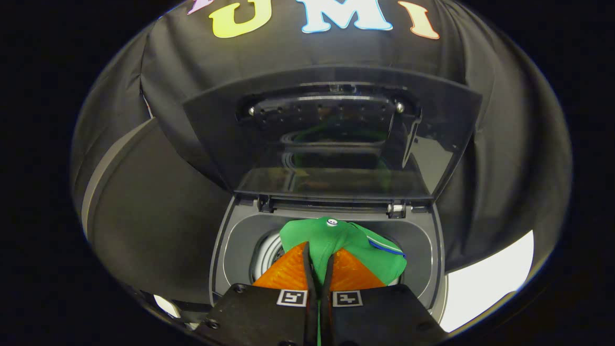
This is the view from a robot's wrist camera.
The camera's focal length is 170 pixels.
Tell me how far into the scene the green garment at 345,243 sits, measured from the camera. Measure in millimeters. No need to be exact.
128 millimetres
Depth-wise, which is further back, the surface at 180,149 or the raised lid at 329,137?
the surface at 180,149
I want to know how far the surface at 435,122 is from the camera. Measure in millimeters. No need to be exact.
141 millimetres
